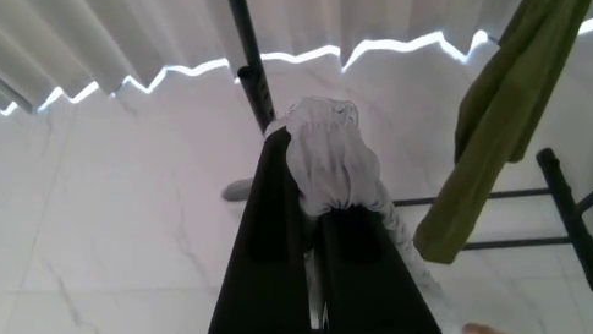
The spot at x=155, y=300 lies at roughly 4 feet from the camera.
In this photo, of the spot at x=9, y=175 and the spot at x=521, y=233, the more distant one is the spot at x=9, y=175.
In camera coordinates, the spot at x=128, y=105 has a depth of 5 feet.
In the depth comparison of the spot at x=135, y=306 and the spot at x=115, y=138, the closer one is the spot at x=135, y=306.
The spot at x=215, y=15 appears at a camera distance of 4 feet.
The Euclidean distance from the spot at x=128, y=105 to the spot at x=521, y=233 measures 5 feet.
